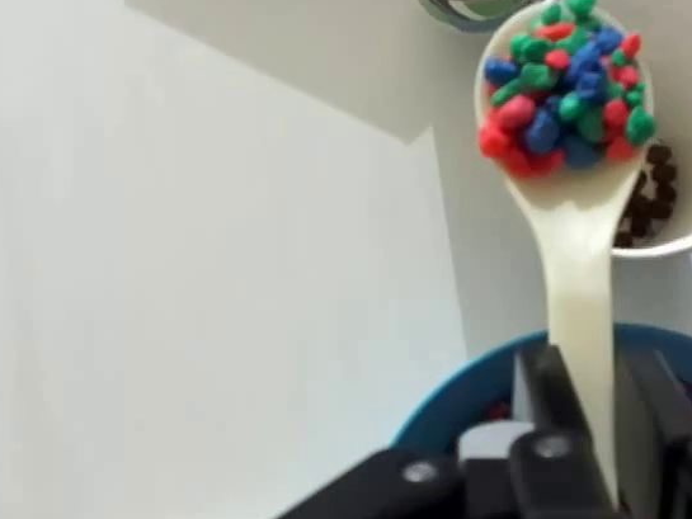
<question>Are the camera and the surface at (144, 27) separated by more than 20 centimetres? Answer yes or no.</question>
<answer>yes</answer>
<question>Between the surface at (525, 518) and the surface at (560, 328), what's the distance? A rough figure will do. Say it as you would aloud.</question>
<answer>eight centimetres</answer>
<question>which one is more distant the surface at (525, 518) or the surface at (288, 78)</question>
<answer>the surface at (288, 78)</answer>
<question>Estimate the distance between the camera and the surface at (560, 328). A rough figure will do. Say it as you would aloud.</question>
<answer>eighteen centimetres</answer>
